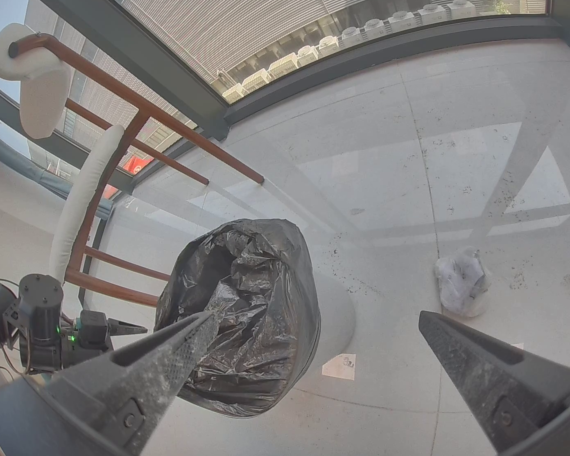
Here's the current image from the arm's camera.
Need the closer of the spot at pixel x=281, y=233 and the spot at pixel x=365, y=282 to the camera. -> the spot at pixel x=281, y=233
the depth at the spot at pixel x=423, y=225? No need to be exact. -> about 355 millimetres
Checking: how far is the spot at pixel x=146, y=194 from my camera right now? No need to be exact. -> about 1457 millimetres
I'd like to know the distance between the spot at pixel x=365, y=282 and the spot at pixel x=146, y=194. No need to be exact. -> about 1635 millimetres
